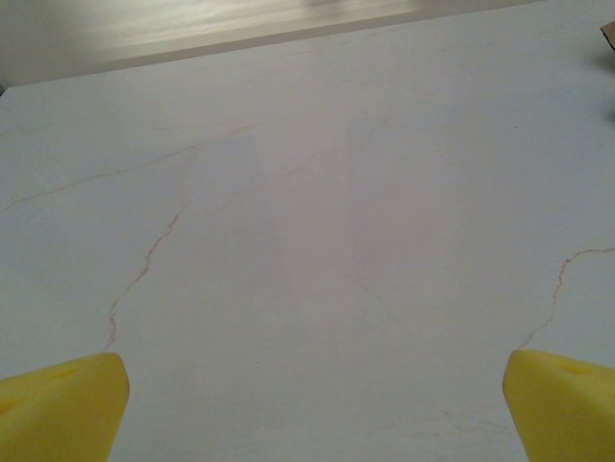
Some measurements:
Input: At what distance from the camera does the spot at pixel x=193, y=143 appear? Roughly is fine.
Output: 11 inches
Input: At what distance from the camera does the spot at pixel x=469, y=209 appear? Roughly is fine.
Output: 8 inches
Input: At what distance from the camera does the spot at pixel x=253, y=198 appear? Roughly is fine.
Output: 9 inches
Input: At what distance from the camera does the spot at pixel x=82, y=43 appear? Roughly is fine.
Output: 15 inches
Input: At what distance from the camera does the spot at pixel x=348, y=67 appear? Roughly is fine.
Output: 13 inches
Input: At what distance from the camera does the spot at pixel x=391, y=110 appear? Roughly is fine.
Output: 11 inches
